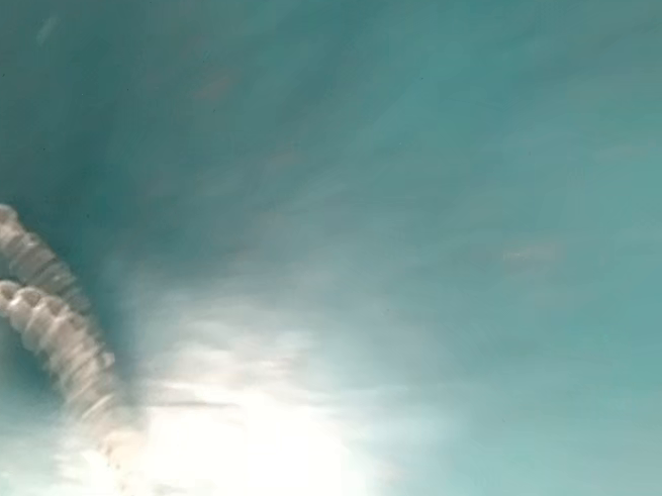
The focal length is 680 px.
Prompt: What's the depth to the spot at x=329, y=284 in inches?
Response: 5.2 inches or so.

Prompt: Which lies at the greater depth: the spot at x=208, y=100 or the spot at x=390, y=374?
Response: The spot at x=390, y=374 is further away.

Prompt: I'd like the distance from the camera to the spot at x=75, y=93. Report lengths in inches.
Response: I'd estimate 4.2 inches.

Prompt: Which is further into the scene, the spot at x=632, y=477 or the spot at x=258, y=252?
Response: The spot at x=632, y=477 is further.

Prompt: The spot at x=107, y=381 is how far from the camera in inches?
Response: It's 4.8 inches away.

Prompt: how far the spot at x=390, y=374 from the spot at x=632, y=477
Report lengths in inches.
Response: Best guess: 2.5 inches.

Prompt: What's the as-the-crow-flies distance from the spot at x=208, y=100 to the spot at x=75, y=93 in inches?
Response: Estimated: 0.9 inches.

